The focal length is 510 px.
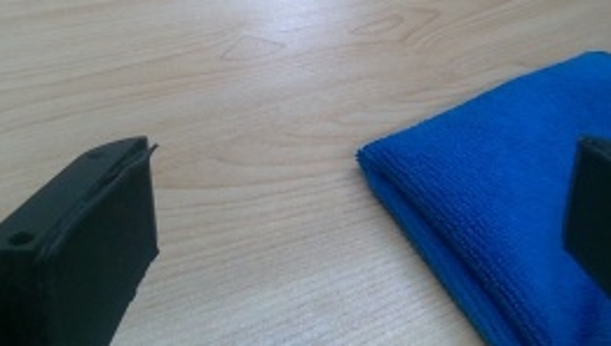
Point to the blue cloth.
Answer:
(558, 204)

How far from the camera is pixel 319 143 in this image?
20.7 cm

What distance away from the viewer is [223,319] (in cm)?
15.9

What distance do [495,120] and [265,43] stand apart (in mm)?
109

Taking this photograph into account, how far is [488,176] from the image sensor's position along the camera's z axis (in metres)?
0.18

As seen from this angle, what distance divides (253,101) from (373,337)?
105 millimetres

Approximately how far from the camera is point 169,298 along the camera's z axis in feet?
0.52

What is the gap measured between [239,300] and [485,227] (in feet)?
0.27

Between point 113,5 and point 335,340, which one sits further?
point 113,5

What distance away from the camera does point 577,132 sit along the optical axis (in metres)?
0.20

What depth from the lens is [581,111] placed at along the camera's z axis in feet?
0.69

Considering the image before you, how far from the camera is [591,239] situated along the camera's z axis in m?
0.09

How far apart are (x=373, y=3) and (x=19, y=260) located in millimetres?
245

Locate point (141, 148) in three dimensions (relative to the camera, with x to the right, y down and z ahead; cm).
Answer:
(-3.0, -0.5, 9.3)

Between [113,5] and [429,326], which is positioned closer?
[429,326]

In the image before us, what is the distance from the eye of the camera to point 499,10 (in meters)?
0.29

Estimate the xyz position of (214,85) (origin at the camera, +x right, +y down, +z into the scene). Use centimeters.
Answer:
(-3.9, -3.8, 21.5)

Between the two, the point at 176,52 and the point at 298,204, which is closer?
the point at 298,204
